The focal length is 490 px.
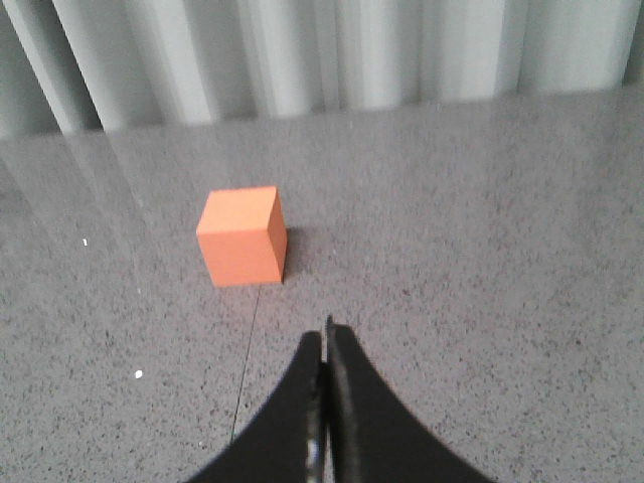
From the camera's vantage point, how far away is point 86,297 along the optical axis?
0.441 metres

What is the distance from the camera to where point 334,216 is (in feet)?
1.624

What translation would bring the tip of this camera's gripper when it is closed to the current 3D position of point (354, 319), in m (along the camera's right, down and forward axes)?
(0.025, 0.038, 0.271)

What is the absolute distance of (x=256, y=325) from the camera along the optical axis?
394 mm

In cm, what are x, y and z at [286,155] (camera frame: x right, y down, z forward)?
(-3.9, -9.0, 60.1)

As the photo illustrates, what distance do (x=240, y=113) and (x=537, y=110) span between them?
402 mm

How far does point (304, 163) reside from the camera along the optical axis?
581 millimetres

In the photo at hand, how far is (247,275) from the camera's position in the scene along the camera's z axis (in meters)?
0.424

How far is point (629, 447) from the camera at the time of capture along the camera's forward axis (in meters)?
0.290

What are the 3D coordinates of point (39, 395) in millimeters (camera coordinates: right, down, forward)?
(-203, 121, 363)

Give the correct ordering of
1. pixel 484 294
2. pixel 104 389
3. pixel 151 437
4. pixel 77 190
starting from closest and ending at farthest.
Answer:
pixel 151 437, pixel 104 389, pixel 484 294, pixel 77 190

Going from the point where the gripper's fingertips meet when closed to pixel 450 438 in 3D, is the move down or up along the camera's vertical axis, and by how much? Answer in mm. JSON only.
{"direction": "down", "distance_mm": 96}

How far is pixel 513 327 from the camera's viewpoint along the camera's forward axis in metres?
0.366

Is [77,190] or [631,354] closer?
[631,354]

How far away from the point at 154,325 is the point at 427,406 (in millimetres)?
223

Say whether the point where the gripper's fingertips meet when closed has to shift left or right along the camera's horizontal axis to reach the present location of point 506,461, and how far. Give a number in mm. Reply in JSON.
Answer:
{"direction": "right", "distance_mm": 107}

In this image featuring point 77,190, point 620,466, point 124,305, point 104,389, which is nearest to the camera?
point 620,466

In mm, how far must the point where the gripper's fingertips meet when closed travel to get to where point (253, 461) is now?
52

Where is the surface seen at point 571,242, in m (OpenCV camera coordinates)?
(0.217, 0.010, 0.430)

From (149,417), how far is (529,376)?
258 mm

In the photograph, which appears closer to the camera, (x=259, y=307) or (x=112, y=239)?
(x=259, y=307)

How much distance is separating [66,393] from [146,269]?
0.430ft

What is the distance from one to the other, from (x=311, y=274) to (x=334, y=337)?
12.88 inches

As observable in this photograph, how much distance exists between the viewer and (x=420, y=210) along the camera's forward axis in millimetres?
487

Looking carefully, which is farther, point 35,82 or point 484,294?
point 35,82

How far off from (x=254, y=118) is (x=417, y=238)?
0.386 m

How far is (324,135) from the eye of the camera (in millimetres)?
633
